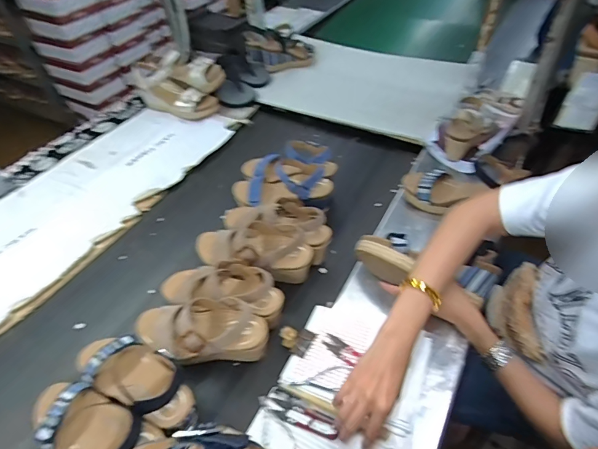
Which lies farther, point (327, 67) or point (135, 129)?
point (327, 67)

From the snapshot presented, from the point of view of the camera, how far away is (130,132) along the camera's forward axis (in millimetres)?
1168

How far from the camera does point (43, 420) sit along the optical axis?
1.918 ft

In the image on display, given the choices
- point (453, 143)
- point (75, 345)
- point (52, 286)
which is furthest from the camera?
point (453, 143)

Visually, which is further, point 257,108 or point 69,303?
point 257,108

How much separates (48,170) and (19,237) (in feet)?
0.786

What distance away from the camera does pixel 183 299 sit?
0.716 m

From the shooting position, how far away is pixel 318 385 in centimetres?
61.5

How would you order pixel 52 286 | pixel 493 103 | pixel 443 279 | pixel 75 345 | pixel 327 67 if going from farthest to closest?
pixel 327 67
pixel 493 103
pixel 52 286
pixel 75 345
pixel 443 279

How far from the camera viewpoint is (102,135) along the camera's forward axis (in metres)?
1.164

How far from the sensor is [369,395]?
0.498 m

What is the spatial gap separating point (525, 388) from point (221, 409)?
496mm

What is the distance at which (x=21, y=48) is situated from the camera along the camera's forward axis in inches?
89.51

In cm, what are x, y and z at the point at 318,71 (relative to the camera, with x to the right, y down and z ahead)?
(7.2, -54.0, 136.8)

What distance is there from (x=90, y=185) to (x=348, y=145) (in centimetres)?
68.6

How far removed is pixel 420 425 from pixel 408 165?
63.7 centimetres

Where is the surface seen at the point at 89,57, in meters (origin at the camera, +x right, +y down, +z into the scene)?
(-1.194, -0.954, 2.284)

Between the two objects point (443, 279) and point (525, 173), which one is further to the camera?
point (525, 173)

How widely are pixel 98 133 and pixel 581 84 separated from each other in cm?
121.3

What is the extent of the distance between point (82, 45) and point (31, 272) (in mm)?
1872

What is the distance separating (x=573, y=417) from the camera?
0.543 m

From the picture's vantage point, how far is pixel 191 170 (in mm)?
1060

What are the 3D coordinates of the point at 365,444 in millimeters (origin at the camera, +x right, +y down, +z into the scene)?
(91, 301, 528)
